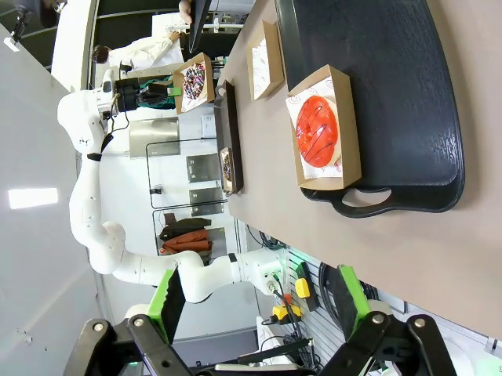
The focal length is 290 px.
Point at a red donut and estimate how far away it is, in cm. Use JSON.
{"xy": [316, 123], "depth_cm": 35.1}
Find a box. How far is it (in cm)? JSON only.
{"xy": [272, 76], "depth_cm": 50.1}
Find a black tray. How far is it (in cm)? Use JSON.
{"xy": [382, 42], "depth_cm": 24.5}
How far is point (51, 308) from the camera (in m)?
2.10
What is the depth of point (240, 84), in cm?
81.7
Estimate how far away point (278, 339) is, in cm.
102.9
